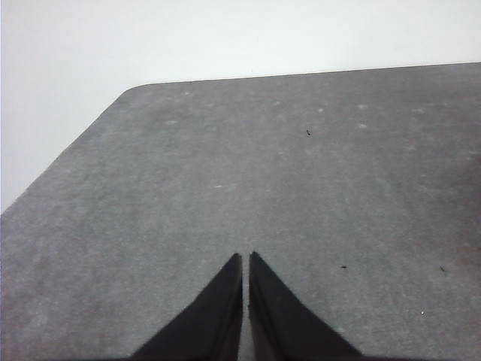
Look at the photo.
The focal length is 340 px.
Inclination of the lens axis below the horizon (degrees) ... 33
